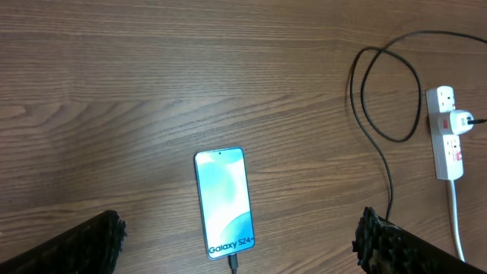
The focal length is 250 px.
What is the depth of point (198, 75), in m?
0.37
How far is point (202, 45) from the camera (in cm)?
37.4
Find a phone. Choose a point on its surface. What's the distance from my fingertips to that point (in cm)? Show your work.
Where the fingertips would meet: at (241, 225), depth ~ 9.5 cm
Phone: at (221, 164), depth ~ 36.9 cm
Forward = object depth - fingertip depth = 36.9 - 9.5 = 27.4 cm
Right of the fingertips ~ -3.4 cm
Down from the fingertips ~ 0.6 cm
Total distance = sqrt(forward**2 + right**2 + down**2) = sqrt(27.4**2 + (-3.4)**2 + 0.6**2) = 27.6 cm
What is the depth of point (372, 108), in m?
0.49
